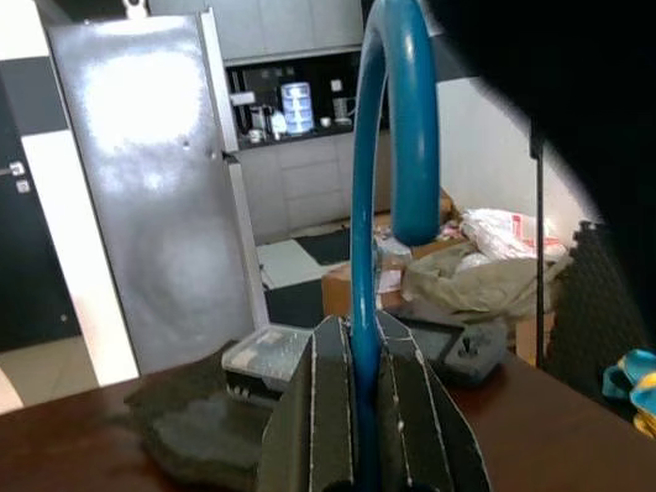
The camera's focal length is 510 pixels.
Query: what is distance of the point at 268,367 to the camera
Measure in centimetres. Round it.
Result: Roughly 49 centimetres from the viewpoint.
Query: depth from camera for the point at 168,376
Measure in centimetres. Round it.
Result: 59 centimetres.
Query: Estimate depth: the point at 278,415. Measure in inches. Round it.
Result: 3 inches, roughly.
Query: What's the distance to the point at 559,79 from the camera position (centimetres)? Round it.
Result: 7 centimetres.
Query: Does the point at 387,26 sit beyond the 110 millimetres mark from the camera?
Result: No.
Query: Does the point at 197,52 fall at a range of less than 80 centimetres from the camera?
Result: No.
